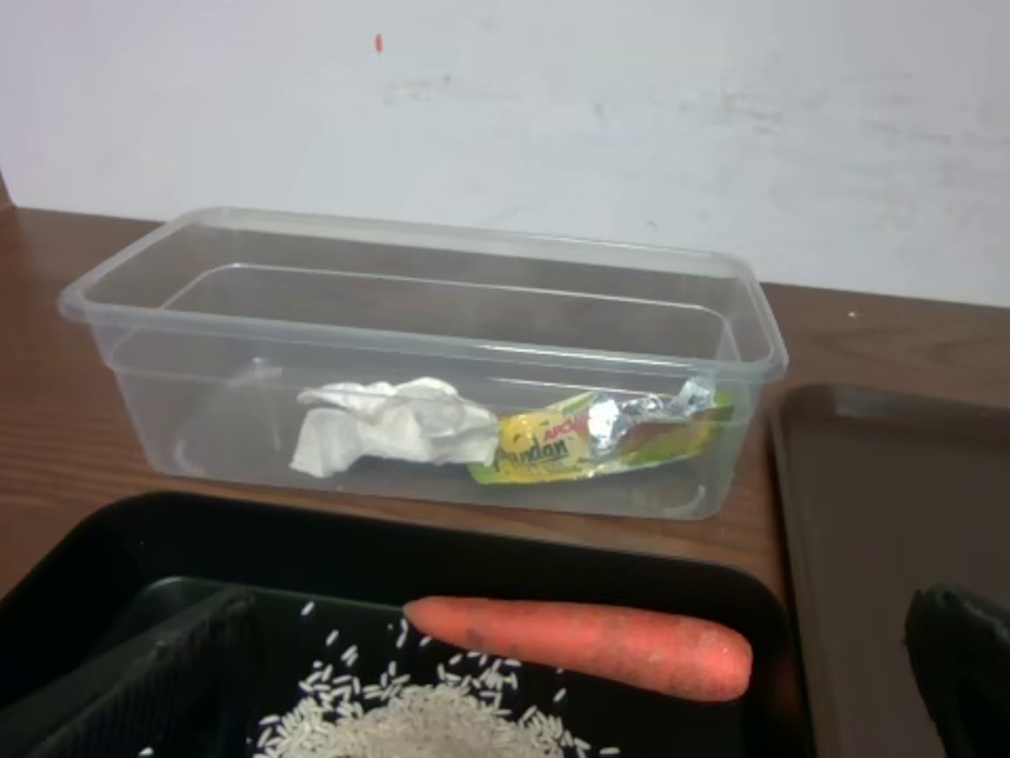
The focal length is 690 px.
### How long would the carrot at <586, 645> be if I held it up to a ruler?
13.9 centimeters

### Width across the carrot at <586, 645>, please.
2.5 centimeters

### camera to the carrot at <586, 645> distance pls
25.9 centimeters

### What distance separates the wrapper at <596, 430> from the camera?
31.4 centimeters

### Now find how far the carrot at <586, 645> is from the crumpled white paper at <396, 422>.
13.3 centimeters

